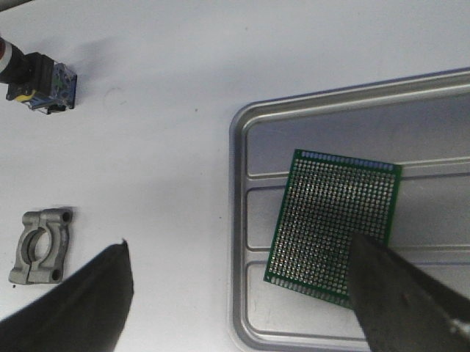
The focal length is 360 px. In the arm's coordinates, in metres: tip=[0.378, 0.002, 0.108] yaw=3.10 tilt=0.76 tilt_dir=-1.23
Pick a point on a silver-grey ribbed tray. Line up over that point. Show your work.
Silver-grey ribbed tray: pixel (242, 147)
Where the gripper would land: (299, 276)
Error right in the picture: about -0.030 m
Error up in the picture: about 0.082 m
Picture right, in the arm's axes = (cos(yaw), sin(yaw)) = (cos(3.10), sin(3.10)) = (-0.999, 0.042)
Picture up, in the arm's axes = (-sin(yaw), cos(yaw)) = (-0.042, -0.999)
Move = error right * picture right + error up * picture up = -0.030 * (-0.999, 0.042) + 0.082 * (-0.042, -0.999) = (0.027, -0.083) m
Target = tip + move = (0.378, 0.002) + (0.027, -0.083) = (0.405, -0.081) m
Distance to move = sqrt(0.027^2 + (-0.083)^2) = 0.087 m
Already lined up (within 0.02 m)? 0.087 >= 0.02, so no
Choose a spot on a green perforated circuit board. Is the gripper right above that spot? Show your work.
Green perforated circuit board: pixel (334, 226)
Where the gripper would land: (299, 276)
Error right in the picture: about 0.022 m
Error up in the picture: about 0.027 m
Picture right, in the arm's axes = (cos(yaw), sin(yaw)) = (cos(3.10), sin(3.10)) = (-0.999, 0.042)
Picture up, in the arm's axes = (-sin(yaw), cos(yaw)) = (-0.042, -0.999)
Move = error right * picture right + error up * picture up = 0.022 * (-0.999, 0.042) + 0.027 * (-0.042, -0.999) = (-0.023, -0.026) m
Target = tip + move = (0.378, 0.002) + (-0.023, -0.026) = (0.355, -0.024) m
Distance to move = sqrt((-0.023)^2 + (-0.026)^2) = 0.035 m
Lined up (within 0.02 m)? 0.035 >= 0.02, so no
